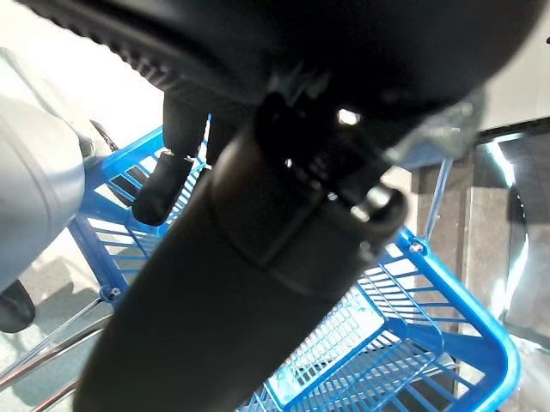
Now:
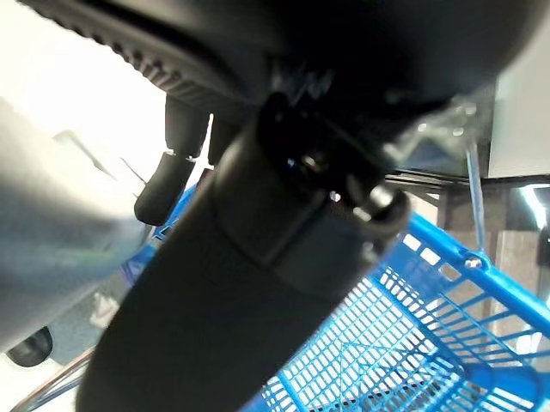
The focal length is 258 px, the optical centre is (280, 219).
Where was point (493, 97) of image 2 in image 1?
hidden
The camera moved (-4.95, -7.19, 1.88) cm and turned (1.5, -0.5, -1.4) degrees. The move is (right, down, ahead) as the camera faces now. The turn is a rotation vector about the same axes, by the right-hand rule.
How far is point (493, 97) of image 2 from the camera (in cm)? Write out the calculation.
Same point in image 1: hidden, so can't triangulate
Estimated depth ≈ 54.2 cm
